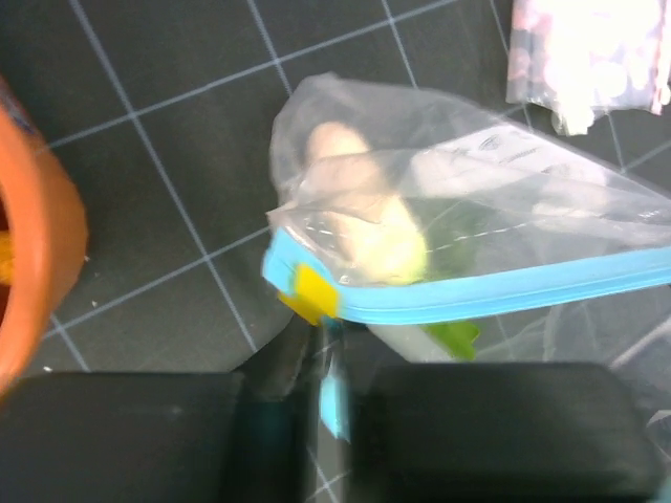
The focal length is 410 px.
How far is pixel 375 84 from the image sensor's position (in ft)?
1.086

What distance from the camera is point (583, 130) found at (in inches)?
15.86

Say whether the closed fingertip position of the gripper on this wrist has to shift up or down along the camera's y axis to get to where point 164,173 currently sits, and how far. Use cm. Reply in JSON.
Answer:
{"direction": "up", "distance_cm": 7.4}

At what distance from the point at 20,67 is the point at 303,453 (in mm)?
305

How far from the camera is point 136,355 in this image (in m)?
0.287

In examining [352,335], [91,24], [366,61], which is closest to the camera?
[352,335]

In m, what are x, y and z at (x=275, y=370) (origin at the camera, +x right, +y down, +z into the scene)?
(-0.012, 0.022, 0.079)

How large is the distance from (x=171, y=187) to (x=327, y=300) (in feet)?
0.703

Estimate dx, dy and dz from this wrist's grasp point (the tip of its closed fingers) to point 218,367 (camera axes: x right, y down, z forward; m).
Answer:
(-0.085, 0.067, 0.158)

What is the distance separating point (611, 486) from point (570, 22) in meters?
0.439

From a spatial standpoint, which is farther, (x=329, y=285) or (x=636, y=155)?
(x=636, y=155)

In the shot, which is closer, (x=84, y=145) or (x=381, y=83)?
(x=84, y=145)

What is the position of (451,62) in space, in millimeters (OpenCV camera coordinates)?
(99, -165, 353)

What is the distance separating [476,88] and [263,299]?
0.855 feet

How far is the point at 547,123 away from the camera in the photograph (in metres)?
0.395

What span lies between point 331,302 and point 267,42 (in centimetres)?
25.6

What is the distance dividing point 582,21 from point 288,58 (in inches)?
10.80

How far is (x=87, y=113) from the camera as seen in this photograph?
264 mm

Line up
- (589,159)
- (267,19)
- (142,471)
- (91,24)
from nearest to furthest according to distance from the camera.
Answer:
1. (142,471)
2. (91,24)
3. (267,19)
4. (589,159)

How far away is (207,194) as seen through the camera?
29.4 centimetres

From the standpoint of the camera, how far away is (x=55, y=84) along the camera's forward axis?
0.844 ft

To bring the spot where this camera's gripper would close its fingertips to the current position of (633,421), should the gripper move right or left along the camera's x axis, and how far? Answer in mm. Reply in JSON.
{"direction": "right", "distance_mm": 27}

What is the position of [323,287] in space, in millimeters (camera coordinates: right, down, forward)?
(-4, 9, 114)

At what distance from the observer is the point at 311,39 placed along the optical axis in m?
0.310

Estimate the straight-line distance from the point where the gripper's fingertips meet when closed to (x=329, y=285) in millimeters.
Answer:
36

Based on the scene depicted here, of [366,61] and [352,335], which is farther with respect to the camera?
[366,61]

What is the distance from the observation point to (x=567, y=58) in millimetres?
358
